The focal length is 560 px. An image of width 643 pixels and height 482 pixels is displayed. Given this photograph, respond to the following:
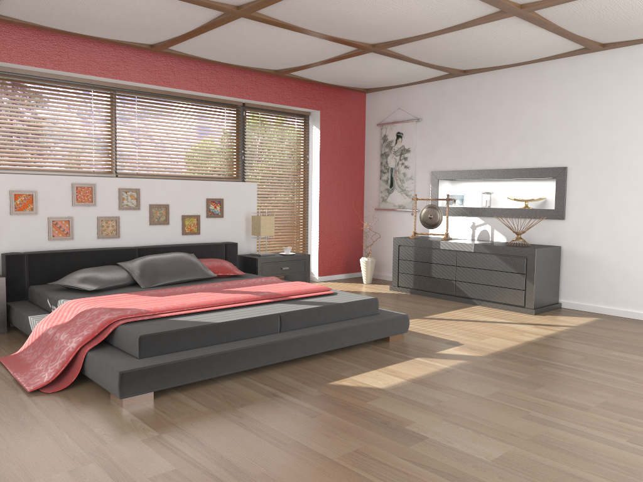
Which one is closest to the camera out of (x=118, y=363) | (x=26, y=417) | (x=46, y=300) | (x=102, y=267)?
(x=26, y=417)

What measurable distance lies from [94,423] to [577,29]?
13.9 ft

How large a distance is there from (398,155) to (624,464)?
16.7ft

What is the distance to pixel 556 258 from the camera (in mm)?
5331

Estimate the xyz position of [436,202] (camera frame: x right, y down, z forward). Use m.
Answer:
(1.34, -0.45, 6.51)

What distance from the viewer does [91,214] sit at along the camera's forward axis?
16.2 feet

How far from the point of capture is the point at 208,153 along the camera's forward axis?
600 centimetres

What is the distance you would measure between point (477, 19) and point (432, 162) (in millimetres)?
2533

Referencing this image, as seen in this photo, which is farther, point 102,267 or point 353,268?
point 353,268

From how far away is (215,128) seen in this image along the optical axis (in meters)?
6.03

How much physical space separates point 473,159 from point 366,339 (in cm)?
310

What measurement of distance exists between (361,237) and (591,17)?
402 cm

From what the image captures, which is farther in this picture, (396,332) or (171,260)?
(171,260)

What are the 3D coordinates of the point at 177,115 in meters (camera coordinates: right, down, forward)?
(-1.50, -1.31, 5.80)

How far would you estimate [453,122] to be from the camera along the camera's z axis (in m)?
6.30

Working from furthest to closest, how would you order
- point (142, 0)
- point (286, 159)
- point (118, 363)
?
point (286, 159) → point (142, 0) → point (118, 363)

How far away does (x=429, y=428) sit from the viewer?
99.3 inches

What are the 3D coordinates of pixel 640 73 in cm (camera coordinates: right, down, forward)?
(278, -146, 486)

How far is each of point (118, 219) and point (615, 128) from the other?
4.59 m

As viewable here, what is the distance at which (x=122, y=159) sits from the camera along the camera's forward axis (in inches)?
214

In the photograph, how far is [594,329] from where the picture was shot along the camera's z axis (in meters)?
4.55

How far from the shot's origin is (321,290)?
4206 millimetres

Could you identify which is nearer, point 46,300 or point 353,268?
point 46,300
